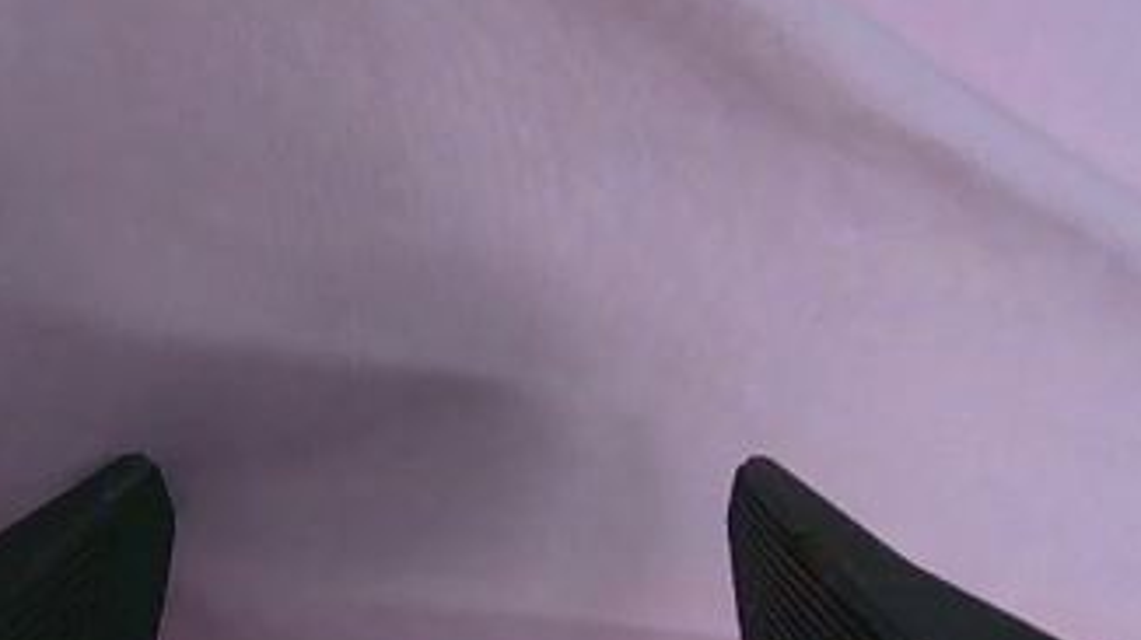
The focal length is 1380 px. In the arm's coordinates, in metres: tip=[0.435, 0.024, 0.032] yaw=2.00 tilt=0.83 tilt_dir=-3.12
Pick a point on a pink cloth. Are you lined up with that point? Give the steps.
Pink cloth: at (453, 5)
Where the gripper would land, going straight down: (387, 457)
Error right in the image ≈ 0.008 m
Error up in the image ≈ 0.054 m
Image right, in the arm's axes = (cos(yaw), sin(yaw)) = (cos(2.00), sin(2.00)) = (-0.416, 0.909)
Image up, in the arm's axes = (-sin(yaw), cos(yaw)) = (-0.909, -0.416)
Move = error right × image right + error up × image up = 0.008 × (-0.416, 0.909) + 0.054 × (-0.909, -0.416) = (-0.052, -0.015) m
New position = tip + move = (0.435, 0.024) + (-0.052, -0.015) = (0.383, 0.009) m
Distance to move = √((-0.052)² + (-0.015)²) = 0.054 m
Lined up (within 0.02 m)? 0.054 ≥ 0.02, so no
